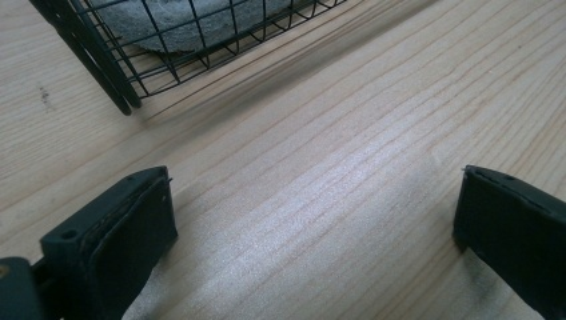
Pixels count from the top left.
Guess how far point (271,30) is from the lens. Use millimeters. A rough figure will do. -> 140 mm
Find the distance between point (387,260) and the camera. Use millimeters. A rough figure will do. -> 93 mm
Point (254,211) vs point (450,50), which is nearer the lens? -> point (254,211)
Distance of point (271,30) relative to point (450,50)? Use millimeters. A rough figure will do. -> 84 mm
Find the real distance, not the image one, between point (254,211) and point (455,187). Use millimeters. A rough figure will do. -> 73 mm
